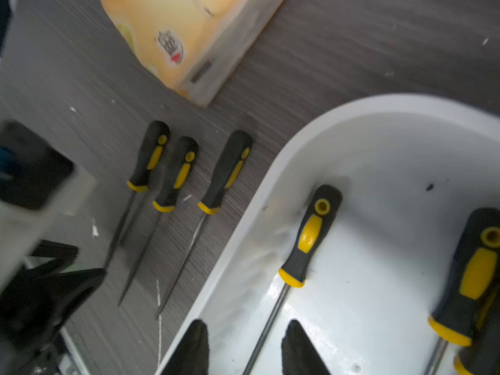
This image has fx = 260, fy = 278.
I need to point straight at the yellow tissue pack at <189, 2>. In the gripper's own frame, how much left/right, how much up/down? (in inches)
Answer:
1.5 in to the left and 4.3 in up
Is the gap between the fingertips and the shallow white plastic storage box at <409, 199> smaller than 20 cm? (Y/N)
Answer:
Y
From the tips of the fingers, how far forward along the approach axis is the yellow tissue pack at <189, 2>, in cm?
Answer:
roughly 13.0 cm
